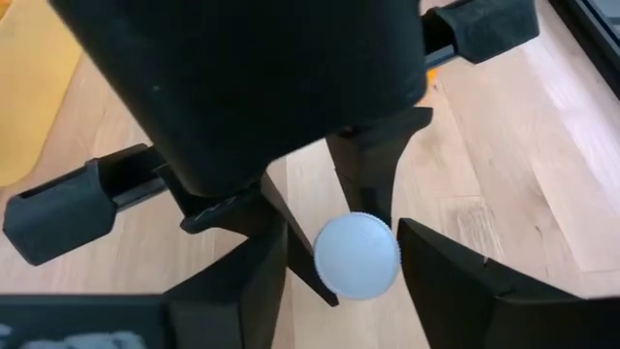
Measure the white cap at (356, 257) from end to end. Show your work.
Physical span ≈ 2.5 cm
Edge pixels: (342, 216), (371, 297)
Span in the image = sqrt((371 - 342)^2 + (297 - 216)^2) = 86 px
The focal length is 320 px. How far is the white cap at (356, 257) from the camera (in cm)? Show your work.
Depth = focal length * physical span / span in the image = 320 * 2.5 / 86 = 9.3 cm
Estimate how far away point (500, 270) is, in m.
0.067
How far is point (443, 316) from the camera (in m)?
0.076
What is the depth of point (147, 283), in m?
0.184
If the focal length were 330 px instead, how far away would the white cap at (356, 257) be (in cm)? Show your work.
Depth = focal length * physical span / span in the image = 330 * 2.5 / 86 = 9.6 cm
